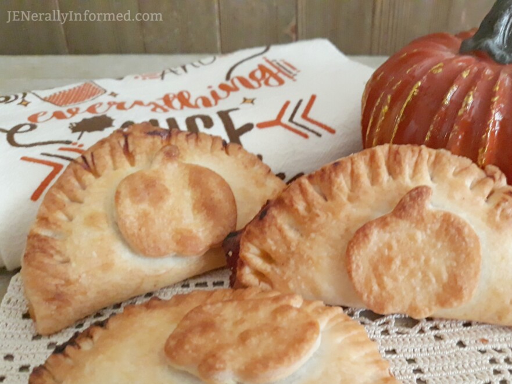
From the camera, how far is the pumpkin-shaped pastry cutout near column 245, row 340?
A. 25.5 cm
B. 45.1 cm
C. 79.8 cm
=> A
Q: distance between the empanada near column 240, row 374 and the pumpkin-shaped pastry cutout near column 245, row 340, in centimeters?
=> 1.1 cm
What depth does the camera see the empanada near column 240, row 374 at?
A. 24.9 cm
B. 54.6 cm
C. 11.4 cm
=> A
